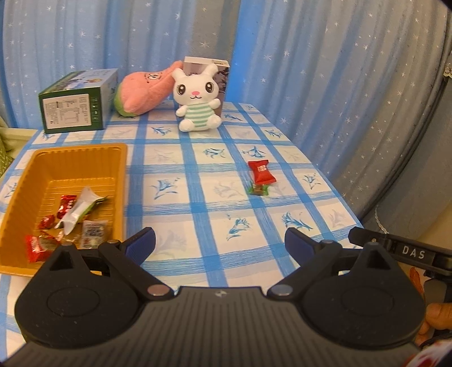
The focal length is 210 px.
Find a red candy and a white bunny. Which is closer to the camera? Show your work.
Red candy: at (262, 176), depth ≈ 45.9 cm
White bunny: at (197, 92), depth ≈ 52.1 cm
Depths: 45.9 < 52.1
Closer: red candy
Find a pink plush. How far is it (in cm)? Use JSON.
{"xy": [140, 91], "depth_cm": 54.2}
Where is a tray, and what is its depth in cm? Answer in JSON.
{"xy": [54, 172], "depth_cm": 34.1}
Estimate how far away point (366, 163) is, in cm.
105.9
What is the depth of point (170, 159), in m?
0.472
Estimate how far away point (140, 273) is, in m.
0.068
